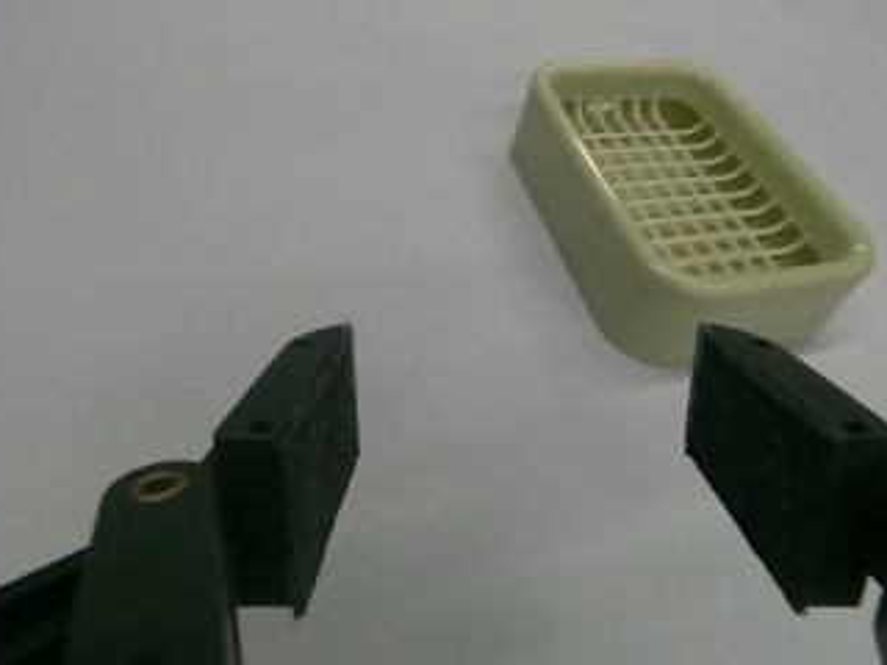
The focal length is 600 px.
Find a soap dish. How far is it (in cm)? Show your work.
Pixel: (688, 209)
Edge pixels: (532, 76), (799, 343)
Size in the image = √((799 − 532)² + (343 − 76)²) = 378 px
Real size ≈ 13.1 cm
Depth = focal length × real size / size in the image = 600 × 13.1 / 378 = 20.8 cm
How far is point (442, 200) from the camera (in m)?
0.222
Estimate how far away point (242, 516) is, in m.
0.071
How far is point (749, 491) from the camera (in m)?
0.086
